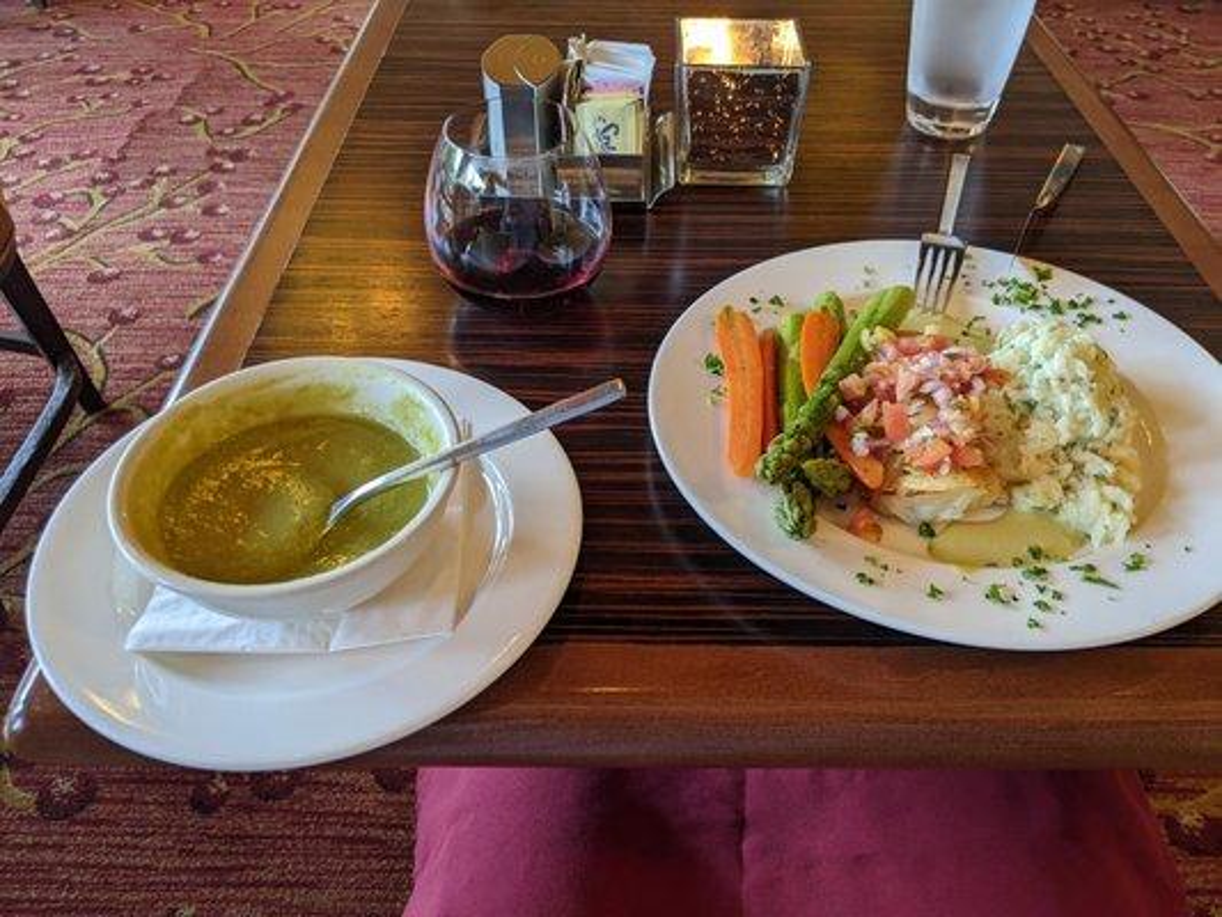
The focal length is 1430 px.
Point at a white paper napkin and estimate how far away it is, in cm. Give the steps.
Position in the image: (322, 633)
Opposite edges: (124, 647), (459, 574)
Apparent span = √((459 − 124)² + (647 − 574)²) = 343 px
Physical span ≈ 13.8 cm
Depth = focal length × physical span / apparent span = 1430 × 13.8 / 343 = 57.5 cm
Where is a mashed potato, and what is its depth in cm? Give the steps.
Position in the image: (1064, 429)
Opposite edges: (1025, 322), (1103, 544)
Apparent span = √((1103 − 1025)² + (544 − 322)²) = 235 px
Physical span ≈ 10.8 cm
Depth = focal length × physical span / apparent span = 1430 × 10.8 / 235 = 65.7 cm
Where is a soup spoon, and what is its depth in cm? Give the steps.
Position in the image: (480, 445)
Opposite edges: (329, 514), (622, 386)
Apparent span = √((622 − 329)² + (514 − 386)²) = 320 px
Physical span ≈ 13.8 cm
Depth = focal length × physical span / apparent span = 1430 × 13.8 / 320 = 61.7 cm
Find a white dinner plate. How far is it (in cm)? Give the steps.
Position in the image: (324, 682)
Opposite edges: (58, 691), (576, 553)
Apparent span = √((576 − 58)² + (691 − 553)²) = 536 px
Physical span ≈ 21.3 cm
Depth = focal length × physical span / apparent span = 1430 × 21.3 / 536 = 56.8 cm
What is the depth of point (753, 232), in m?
0.842
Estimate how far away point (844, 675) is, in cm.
59.1
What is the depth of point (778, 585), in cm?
62.5
